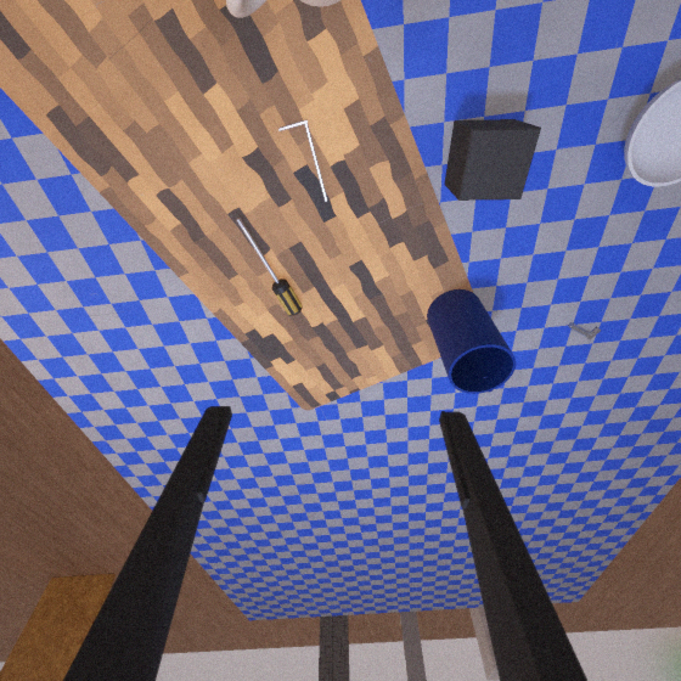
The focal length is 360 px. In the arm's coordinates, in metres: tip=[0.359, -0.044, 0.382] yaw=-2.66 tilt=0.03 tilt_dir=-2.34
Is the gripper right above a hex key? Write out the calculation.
Hex key: pixel (311, 147)
Spot straight below the gripper: (334, 192)
Offset right in the image ≈ -0.022 m
Offset up in the image ≈ 0.041 m
Image right, in the arm's axes = (cos(yaw), sin(yaw)) = (cos(-2.66), sin(-2.66)) = (-0.886, -0.463)
Image up, in the arm's axes = (-sin(yaw), cos(yaw)) = (0.463, -0.886)
Move = offset right · image right + offset up · image up = -0.022 · (-0.886, -0.463) + 0.041 · (0.463, -0.886) = (0.038, -0.026) m
New position = tip + move = (0.359, -0.044) + (0.038, -0.026) = (0.397, -0.070) m
Length of the move = √(0.038² + (-0.026)²) = 0.046 m
Lined up (within 0.02 m)? 0.046 ≥ 0.02, so no
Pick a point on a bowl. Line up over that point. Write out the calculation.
Bowl: pixel (657, 140)
Spot straight below the gripper: (334, 192)
Offset right in the image ≈ 0.304 m
Offset up in the image ≈ 0.053 m
Image right, in the arm's axes = (cos(yaw), sin(yaw)) = (cos(-2.66), sin(-2.66)) = (-0.886, -0.463)
Image up, in the arm's axes = (-sin(yaw), cos(yaw)) = (0.463, -0.886)
Move = offset right · image right + offset up · image up = 0.304 · (-0.886, -0.463) + 0.053 · (0.463, -0.886) = (-0.245, -0.188) m
New position = tip + move = (0.359, -0.044) + (-0.245, -0.188) = (0.114, -0.232) m
Length of the move = √((-0.245)² + (-0.188)²) = 0.309 m
Lined up to begin with (within 0.02 m)? 0.309 ≥ 0.02, so no
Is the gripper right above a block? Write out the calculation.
Block: pixel (490, 158)
Spot straight below the gripper: (334, 192)
Offset right in the image ≈ 0.129 m
Offset up in the image ≈ 0.044 m
Image right, in the arm's axes = (cos(yaw), sin(yaw)) = (cos(-2.66), sin(-2.66)) = (-0.886, -0.463)
Image up, in the arm's axes = (-sin(yaw), cos(yaw)) = (0.463, -0.886)
Move = offset right · image right + offset up · image up = 0.129 · (-0.886, -0.463) + 0.044 · (0.463, -0.886) = (-0.094, -0.099) m
New position = tip + move = (0.359, -0.044) + (-0.094, -0.099) = (0.265, -0.143) m
Length of the move = √((-0.094)² + (-0.099)²) = 0.137 m
Lined up (within 0.02 m)? 0.137 ≥ 0.02, so no
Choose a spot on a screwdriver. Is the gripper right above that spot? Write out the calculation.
Screwdriver: pixel (280, 283)
Spot straight below the gripper: (334, 192)
Offset right in the image ≈ -0.060 m
Offset up in the image ≈ -0.096 m
Image right, in the arm's axes = (cos(yaw), sin(yaw)) = (cos(-2.66), sin(-2.66)) = (-0.886, -0.463)
Image up, in the arm's axes = (-sin(yaw), cos(yaw)) = (0.463, -0.886)
Move = offset right · image right + offset up · image up = -0.060 · (-0.886, -0.463) + (-0.096) · (0.463, -0.886) = (0.009, 0.113) m
New position = tip + move = (0.359, -0.044) + (0.009, 0.113) = (0.368, 0.069) m
Length of the move = √(0.009² + 0.113²) = 0.113 m
Lined up (within 0.02 m)? 0.113 ≥ 0.02, so no
